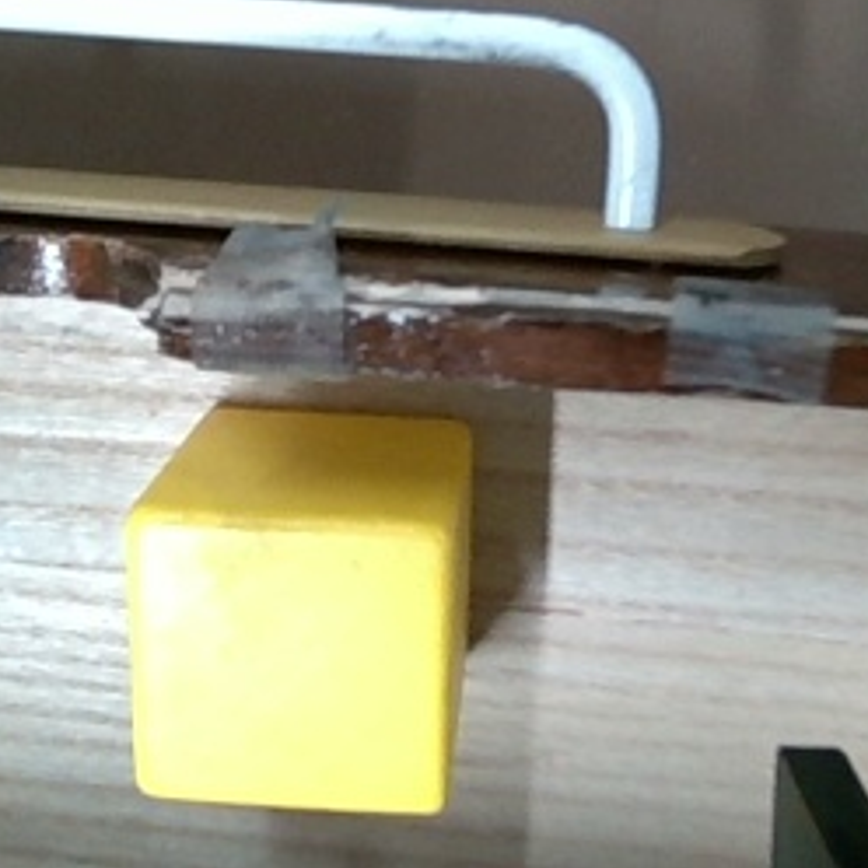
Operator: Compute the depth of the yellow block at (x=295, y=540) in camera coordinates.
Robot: It's about 20.0 centimeters away.
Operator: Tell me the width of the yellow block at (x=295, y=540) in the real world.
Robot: Maybe 5.0 centimeters.
